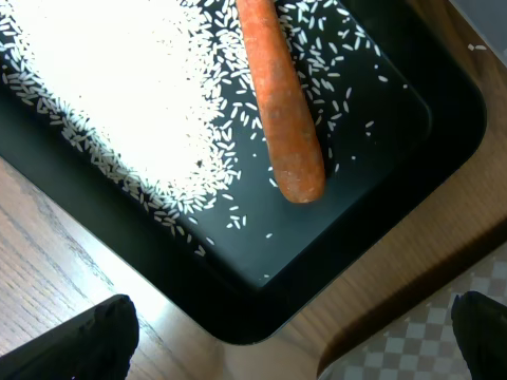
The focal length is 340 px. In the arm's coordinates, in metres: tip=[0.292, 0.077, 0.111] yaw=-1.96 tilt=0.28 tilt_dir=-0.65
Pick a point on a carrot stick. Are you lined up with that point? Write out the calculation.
Carrot stick: at (288, 128)
Where the gripper would land: (277, 209)
Gap right in the image ≈ 0.006 m
Gap up in the image ≈ 0.050 m
Image right, in the arm's axes = (cos(yaw), sin(yaw)) = (cos(-1.96), sin(-1.96)) = (-0.379, -0.925)
Image up, in the arm's axes = (-sin(yaw), cos(yaw)) = (0.925, -0.379)
Move = gap right * image right + gap up * image up = 0.006 * (-0.379, -0.925) + 0.050 * (0.925, -0.379) = (0.044, -0.025) m
Target = tip + move = (0.292, 0.077) + (0.044, -0.025) = (0.336, 0.052) m
Distance to move = sqrt(0.044^2 + (-0.025)^2) = 0.051 m
Lined up (within 0.02 m)? 0.051 >= 0.02, so no
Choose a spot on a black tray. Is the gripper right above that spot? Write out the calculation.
Black tray: at (240, 307)
Where the gripper would land: (277, 209)
Gap right in the image ≈ -0.023 m
Gap up in the image ≈ -0.062 m
Image right, in the arm's axes = (cos(yaw), sin(yaw)) = (cos(-1.96), sin(-1.96)) = (-0.379, -0.925)
Image up, in the arm's axes = (-sin(yaw), cos(yaw)) = (0.925, -0.379)
Move = gap right * image right + gap up * image up = -0.023 * (-0.379, -0.925) + (-0.062) * (0.925, -0.379) = (-0.049, 0.045) m
Target = tip + move = (0.292, 0.077) + (-0.049, 0.045) = (0.243, 0.122) m
Distance to move = sqrt((-0.049)^2 + 0.045^2) = 0.067 m
Lined up (within 0.02 m)? 0.067 >= 0.02, so no
